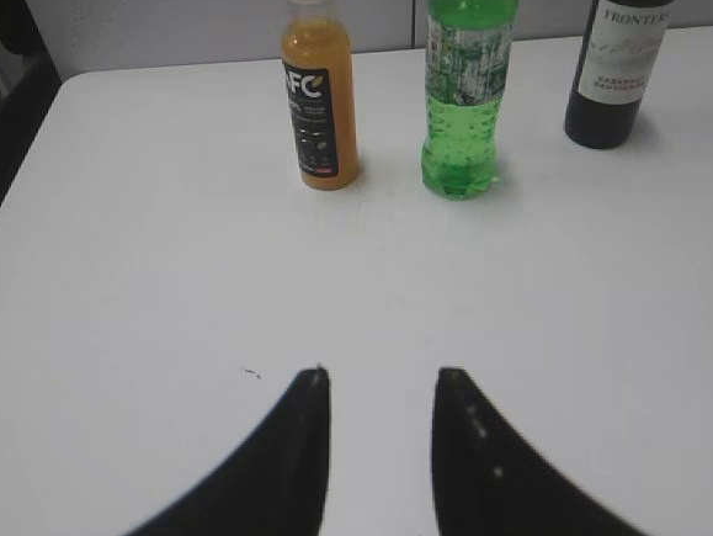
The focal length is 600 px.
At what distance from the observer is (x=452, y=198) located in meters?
0.522

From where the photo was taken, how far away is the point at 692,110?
60.6 cm

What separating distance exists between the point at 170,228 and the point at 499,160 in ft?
0.984

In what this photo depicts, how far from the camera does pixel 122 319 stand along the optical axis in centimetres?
44.7

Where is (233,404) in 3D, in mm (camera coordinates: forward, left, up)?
(396, 80, -88)

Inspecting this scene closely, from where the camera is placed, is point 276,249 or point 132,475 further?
point 276,249

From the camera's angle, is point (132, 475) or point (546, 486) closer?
point (546, 486)

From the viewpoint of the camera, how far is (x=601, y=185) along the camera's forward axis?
1.744 ft

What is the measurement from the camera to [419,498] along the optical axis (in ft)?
1.154

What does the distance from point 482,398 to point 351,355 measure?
319 millimetres

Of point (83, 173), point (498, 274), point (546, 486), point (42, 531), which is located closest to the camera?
point (546, 486)

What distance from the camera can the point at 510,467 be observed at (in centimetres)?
8.2

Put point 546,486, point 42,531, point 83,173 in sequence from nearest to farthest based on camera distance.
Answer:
1. point 546,486
2. point 42,531
3. point 83,173

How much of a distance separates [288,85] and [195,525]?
43.5 centimetres

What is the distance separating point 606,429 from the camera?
0.376 m

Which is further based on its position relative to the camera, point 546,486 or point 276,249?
point 276,249

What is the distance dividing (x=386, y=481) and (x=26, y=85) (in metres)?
0.604

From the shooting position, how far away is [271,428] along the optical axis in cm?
9.4

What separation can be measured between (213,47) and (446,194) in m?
0.345

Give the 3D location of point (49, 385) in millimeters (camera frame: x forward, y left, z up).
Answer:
(411, 203, -77)

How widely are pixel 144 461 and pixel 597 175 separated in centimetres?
43.3

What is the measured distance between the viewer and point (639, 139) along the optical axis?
57.5 cm

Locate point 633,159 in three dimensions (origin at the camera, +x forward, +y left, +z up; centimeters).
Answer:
(55.5, -25.6, 10.0)
